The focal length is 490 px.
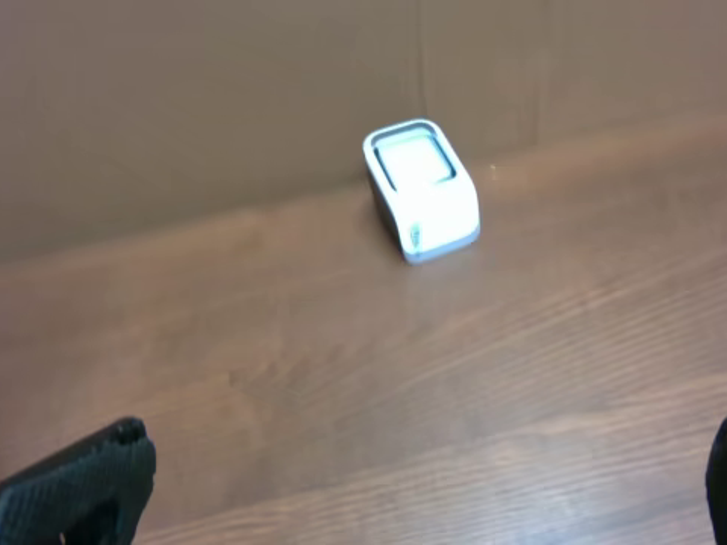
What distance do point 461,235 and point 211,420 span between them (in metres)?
0.296

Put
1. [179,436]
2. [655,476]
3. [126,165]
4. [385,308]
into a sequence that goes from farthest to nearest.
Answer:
[126,165], [385,308], [179,436], [655,476]

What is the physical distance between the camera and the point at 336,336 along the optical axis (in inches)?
18.04

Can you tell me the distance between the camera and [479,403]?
38.4 cm

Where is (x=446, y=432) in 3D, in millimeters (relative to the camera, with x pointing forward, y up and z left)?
(371, -122, -63)

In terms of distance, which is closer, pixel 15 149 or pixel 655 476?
pixel 655 476

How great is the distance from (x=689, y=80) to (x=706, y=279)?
12.96 inches

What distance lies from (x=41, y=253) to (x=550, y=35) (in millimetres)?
685

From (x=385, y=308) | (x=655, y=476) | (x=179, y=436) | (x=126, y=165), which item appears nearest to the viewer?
(x=655, y=476)

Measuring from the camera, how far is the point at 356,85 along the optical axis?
22.19 inches

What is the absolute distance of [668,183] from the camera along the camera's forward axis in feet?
1.763

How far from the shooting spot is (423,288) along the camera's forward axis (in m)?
0.483

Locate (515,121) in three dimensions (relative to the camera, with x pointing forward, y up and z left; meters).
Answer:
(0.618, 0.194, -0.196)

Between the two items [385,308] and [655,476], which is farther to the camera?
[385,308]

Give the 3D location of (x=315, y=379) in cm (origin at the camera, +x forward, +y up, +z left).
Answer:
(42.8, -9.2, 4.0)

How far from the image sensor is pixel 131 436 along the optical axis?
0.094 meters

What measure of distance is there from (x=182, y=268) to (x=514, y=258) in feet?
1.194

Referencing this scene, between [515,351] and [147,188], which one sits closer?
[515,351]

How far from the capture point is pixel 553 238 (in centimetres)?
50.5

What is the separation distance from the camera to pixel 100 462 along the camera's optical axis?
0.084 m

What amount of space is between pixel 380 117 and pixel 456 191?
0.163 meters

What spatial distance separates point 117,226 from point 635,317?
0.611 m

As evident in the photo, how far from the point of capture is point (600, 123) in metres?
0.634
